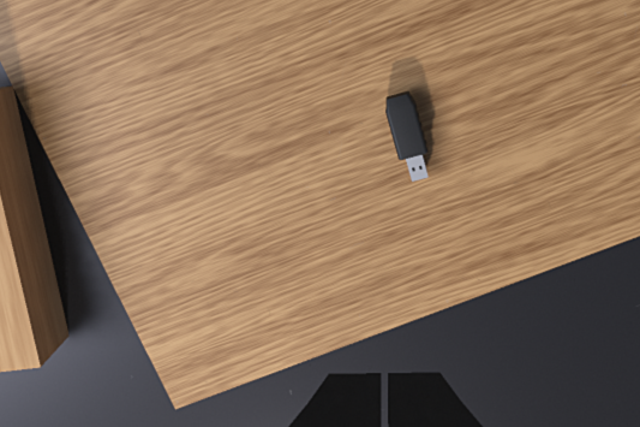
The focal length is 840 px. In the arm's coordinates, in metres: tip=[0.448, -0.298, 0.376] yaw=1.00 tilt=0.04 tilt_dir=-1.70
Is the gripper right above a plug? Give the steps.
Plug: pixel (407, 132)
Going straight down, the gripper lands at: (407, 73)
Gap right in the image ~ 0.000 m
Gap up in the image ~ -0.026 m
Image right, in the arm's axes = (cos(yaw), sin(yaw)) = (cos(1.00), sin(1.00)) = (0.540, 0.841)
Image up, in the arm's axes = (-sin(yaw), cos(yaw)) = (-0.841, 0.540)
Move = gap right * image right + gap up * image up = 0.000 * (0.540, 0.841) + (-0.026) * (-0.841, 0.540) = (0.022, -0.014) m
Target = tip + move = (0.448, -0.298) + (0.022, -0.014) = (0.470, -0.312) m
Length of the move = sqrt(0.022**2 + (-0.014)**2) = 0.026 m
Lined up (within 0.02 m)? 0.026 >= 0.02, so no
